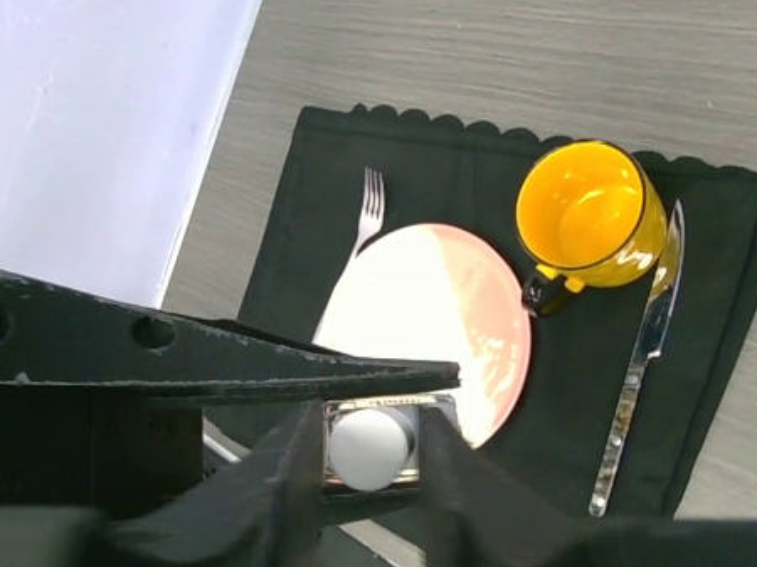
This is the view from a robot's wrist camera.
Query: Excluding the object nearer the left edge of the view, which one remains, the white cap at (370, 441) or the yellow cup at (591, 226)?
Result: the yellow cup
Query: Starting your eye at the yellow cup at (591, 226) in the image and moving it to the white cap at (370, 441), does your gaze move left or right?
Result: left
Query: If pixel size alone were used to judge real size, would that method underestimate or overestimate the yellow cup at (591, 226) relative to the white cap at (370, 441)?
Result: underestimate
